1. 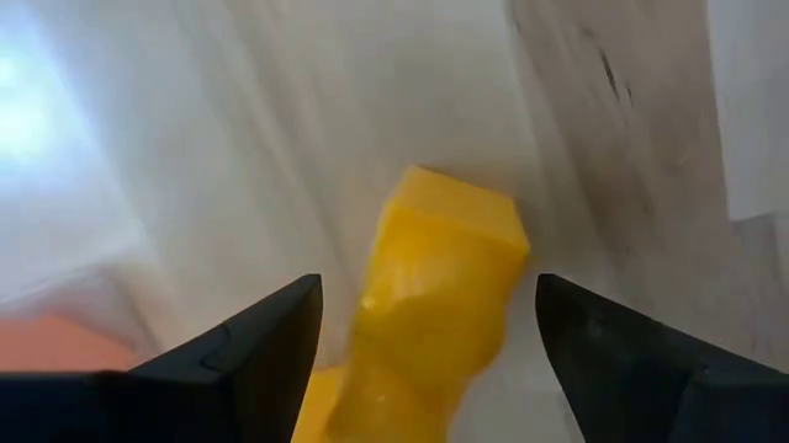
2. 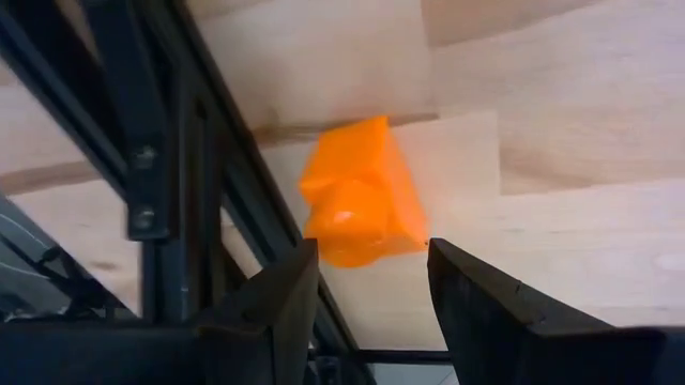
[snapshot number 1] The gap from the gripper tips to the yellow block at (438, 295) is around 2.4 centimetres.
